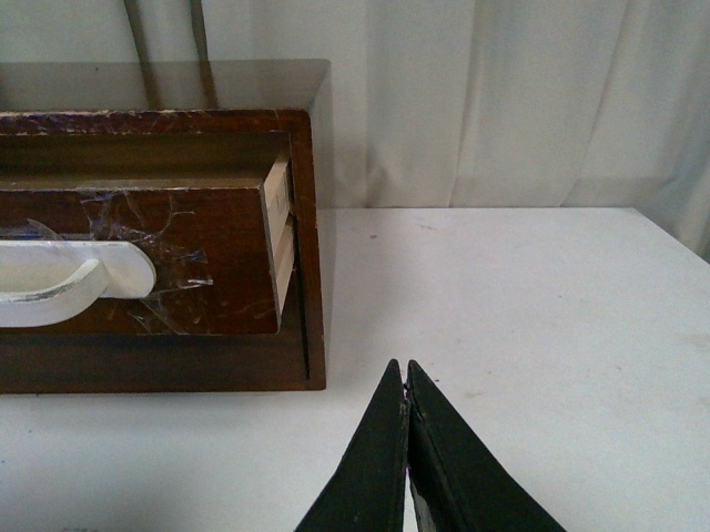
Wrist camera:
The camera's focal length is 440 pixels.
How much distance separates the camera from the drawer at (223, 255) (cm)? Answer in a sentence. In this image, the depth of the drawer at (223, 255) is roughly 19.9cm.
How far is the spot at pixel (211, 406) located from the drawer at (223, 255) (cm)? Answer in a sentence. Measured in 3D, the distance from the spot at pixel (211, 406) to the drawer at (223, 255) is 18.4cm.
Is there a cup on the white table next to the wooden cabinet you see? No, there isn't.
Less than 10cm between the lens and the spot at pixel (115, 415)? True or false? false
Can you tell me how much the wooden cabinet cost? I can't tell its price from the photo.
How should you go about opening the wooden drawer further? Grip the white handle and pull gently.
